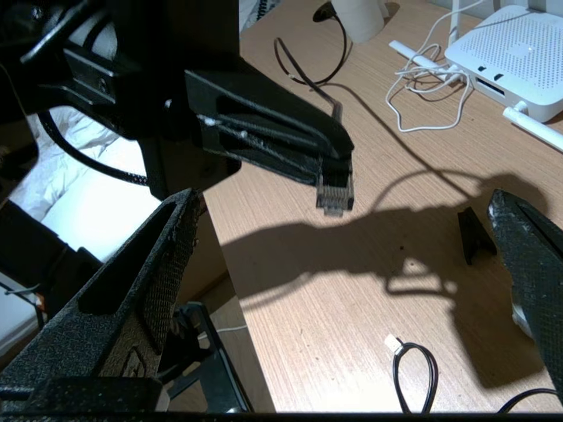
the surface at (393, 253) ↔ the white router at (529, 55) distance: 29 centimetres
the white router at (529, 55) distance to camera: 43 centimetres
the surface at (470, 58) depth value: 49 centimetres
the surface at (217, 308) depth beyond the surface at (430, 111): 112 centimetres
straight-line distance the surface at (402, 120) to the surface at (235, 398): 45 centimetres
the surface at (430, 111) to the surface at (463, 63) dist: 7 centimetres
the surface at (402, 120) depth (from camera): 54 centimetres
